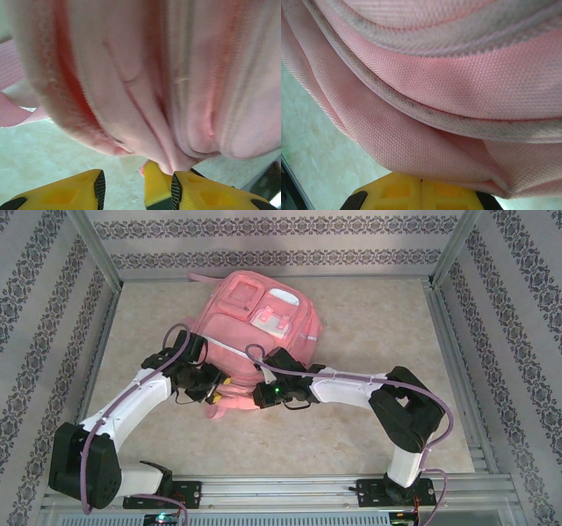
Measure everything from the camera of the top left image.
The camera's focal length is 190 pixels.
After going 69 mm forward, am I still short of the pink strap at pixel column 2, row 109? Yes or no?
No.
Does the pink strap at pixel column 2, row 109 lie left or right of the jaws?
Left.
